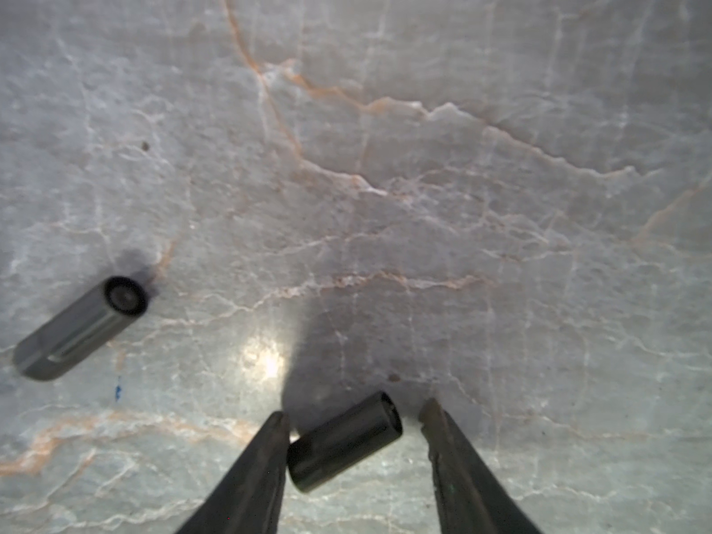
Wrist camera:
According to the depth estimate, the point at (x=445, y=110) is 7.4 cm from the camera.
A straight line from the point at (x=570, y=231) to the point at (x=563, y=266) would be 0.9 cm long.
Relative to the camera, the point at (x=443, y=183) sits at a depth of 7.8 cm.
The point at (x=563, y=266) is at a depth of 8.2 cm.
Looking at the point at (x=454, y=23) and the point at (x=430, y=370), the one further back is the point at (x=430, y=370).
